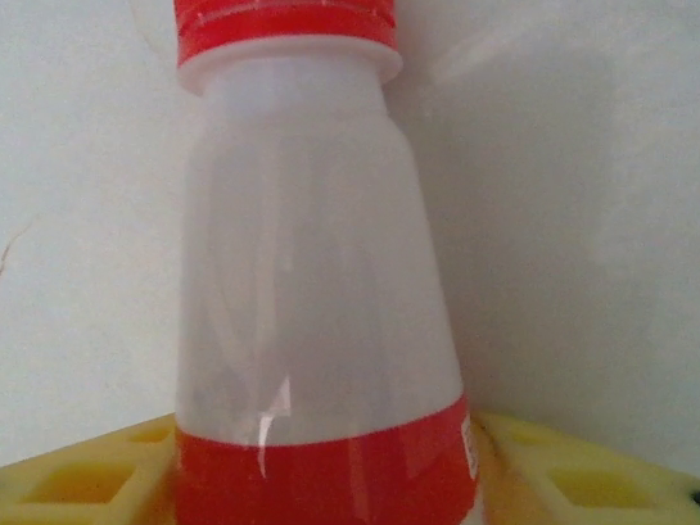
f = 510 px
Operator: Find the real distance, not the image one, between the red-capped bottle at (310, 295) and the surface at (637, 155).
Robot: approx. 0.055 m
Operator: How much farther off is the surface at (613, 421) than the red-capped bottle at (310, 295)?
Robot: approx. 0.026 m
Operator: Next, the distance between the surface at (113, 107) and the surface at (613, 421).
Robot: approx. 0.112 m
Operator: Please report the distance between the lens and the surface at (341, 209).
Robot: approx. 0.065 m
Operator: Depth reading at the surface at (637, 155)?
Robot: approx. 0.078 m
